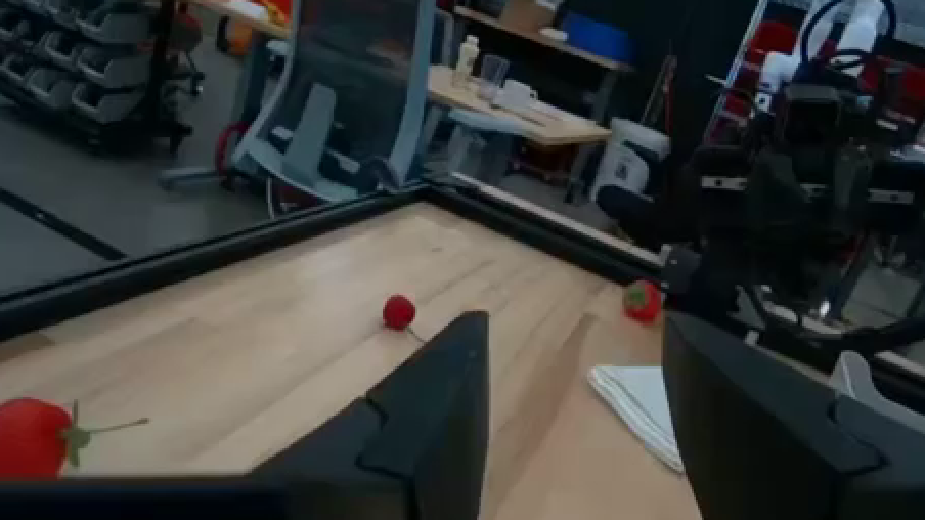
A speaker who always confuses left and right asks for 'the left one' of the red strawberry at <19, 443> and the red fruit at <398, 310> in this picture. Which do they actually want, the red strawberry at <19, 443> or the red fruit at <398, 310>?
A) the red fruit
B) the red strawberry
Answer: A)
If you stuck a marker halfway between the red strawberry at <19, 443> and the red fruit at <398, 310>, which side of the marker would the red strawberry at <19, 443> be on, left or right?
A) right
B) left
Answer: B)
